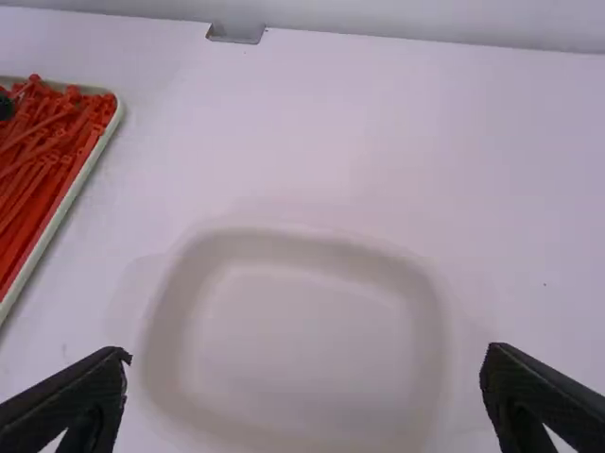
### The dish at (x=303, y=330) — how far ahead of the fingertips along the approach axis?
Along the gripper's pointing direction, the dish at (x=303, y=330) lies ahead of the fingertips by 5.3 inches.

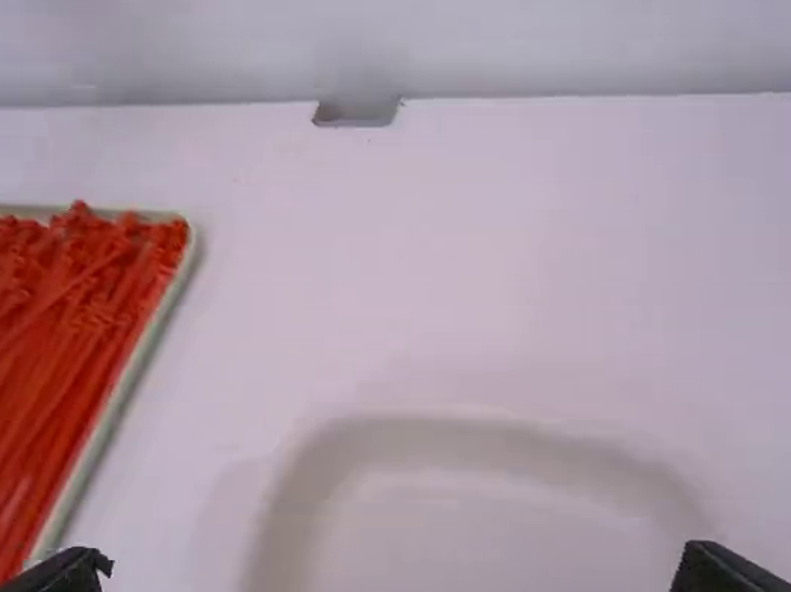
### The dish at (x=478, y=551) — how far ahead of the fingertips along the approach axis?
Along the gripper's pointing direction, the dish at (x=478, y=551) lies ahead of the fingertips by 5.2 inches.

